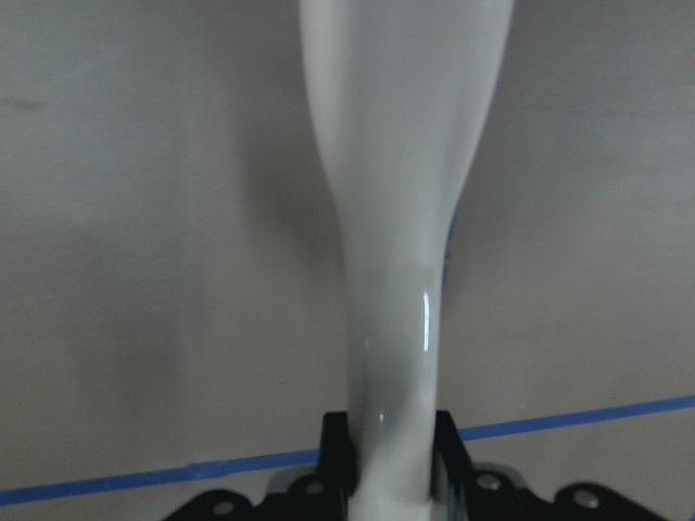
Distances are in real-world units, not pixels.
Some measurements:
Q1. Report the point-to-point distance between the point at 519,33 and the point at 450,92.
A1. 0.065 m

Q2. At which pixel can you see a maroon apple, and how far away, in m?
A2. No maroon apple in this image

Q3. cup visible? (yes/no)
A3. No

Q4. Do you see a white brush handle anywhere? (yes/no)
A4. Yes

